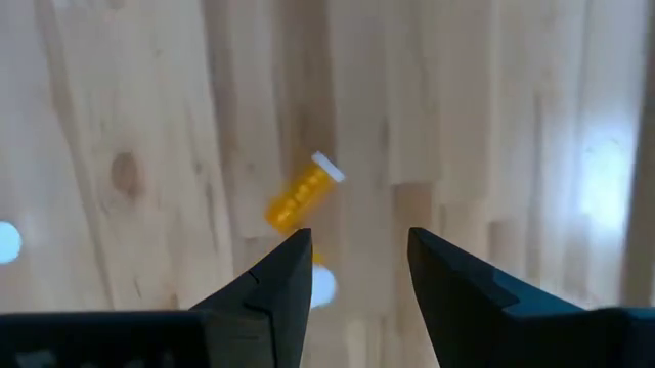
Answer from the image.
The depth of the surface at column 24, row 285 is 22.8 cm.
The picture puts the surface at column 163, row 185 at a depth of 23.6 cm.
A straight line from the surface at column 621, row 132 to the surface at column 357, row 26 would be 27.2 cm long.
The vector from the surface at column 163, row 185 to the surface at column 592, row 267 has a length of 40.5 cm.
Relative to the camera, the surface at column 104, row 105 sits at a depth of 22.0 cm.
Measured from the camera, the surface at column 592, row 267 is 33.4 cm away.
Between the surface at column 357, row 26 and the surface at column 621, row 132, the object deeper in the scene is the surface at column 621, row 132.
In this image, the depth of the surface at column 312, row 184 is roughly 25.1 cm.
